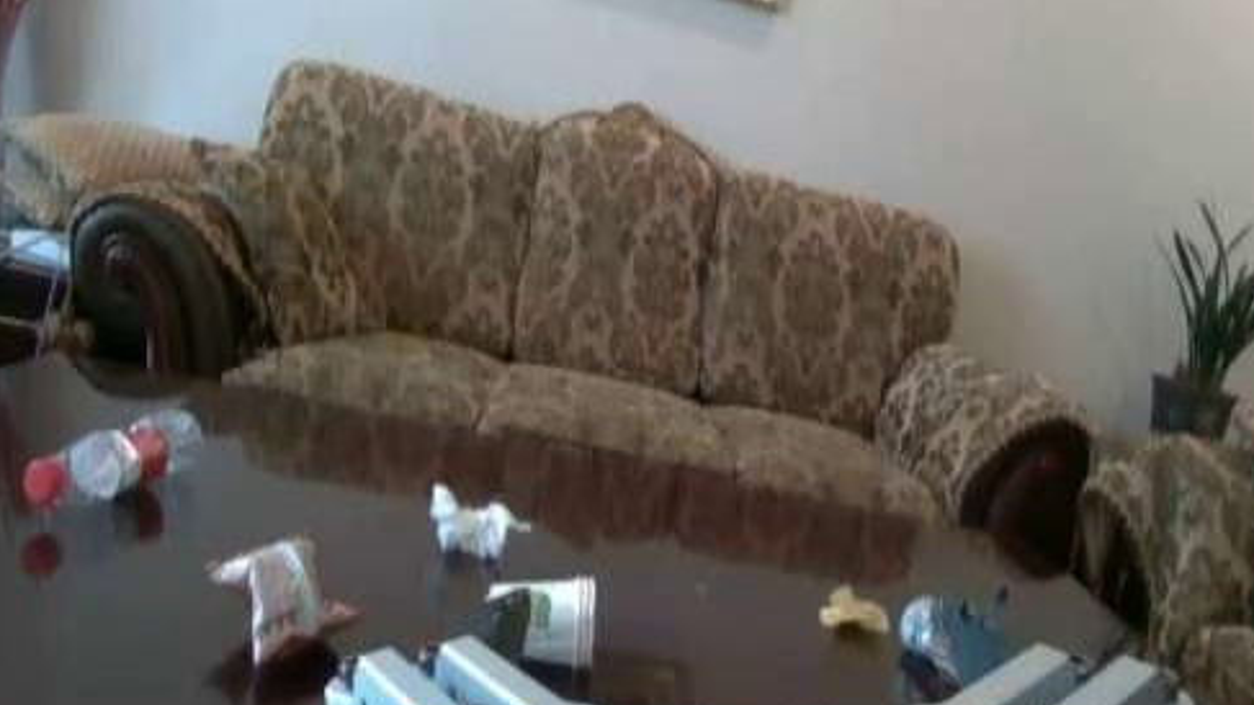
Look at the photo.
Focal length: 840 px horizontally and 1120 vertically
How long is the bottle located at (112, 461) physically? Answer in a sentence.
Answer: The real-world length of the bottle located at (112, 461) comes to approximately 21.4 cm.
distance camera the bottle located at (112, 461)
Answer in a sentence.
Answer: The z-distance from the camera to the bottle located at (112, 461) is 90.2 cm.
